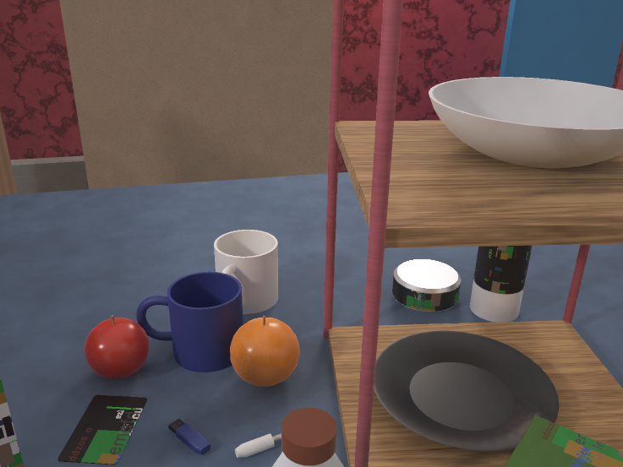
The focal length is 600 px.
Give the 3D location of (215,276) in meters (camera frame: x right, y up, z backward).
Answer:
(-0.107, -0.048, -0.671)

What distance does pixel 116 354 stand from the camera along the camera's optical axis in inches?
23.37

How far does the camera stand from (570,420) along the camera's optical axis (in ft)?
1.838

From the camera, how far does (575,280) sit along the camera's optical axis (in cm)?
68.6

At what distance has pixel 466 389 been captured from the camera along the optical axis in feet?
1.939

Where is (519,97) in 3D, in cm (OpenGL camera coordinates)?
(19.5, 12.8, -56.5)

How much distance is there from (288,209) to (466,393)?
0.530 m

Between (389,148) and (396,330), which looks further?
(396,330)

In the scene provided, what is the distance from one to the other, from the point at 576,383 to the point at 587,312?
0.174 m

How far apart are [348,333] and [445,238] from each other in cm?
33.3

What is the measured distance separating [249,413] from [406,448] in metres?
0.154

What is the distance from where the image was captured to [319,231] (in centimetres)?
95.7

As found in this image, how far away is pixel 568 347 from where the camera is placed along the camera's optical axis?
26.13 inches

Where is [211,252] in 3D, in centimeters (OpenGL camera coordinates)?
(-14.7, -2.7, -88.8)

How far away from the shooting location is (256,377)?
0.588 metres

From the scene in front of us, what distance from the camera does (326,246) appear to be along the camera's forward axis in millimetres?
645

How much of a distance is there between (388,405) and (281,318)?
0.713 feet

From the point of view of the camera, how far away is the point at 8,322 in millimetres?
716

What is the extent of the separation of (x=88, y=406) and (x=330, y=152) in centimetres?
34.4

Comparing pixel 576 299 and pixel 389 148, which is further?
pixel 576 299
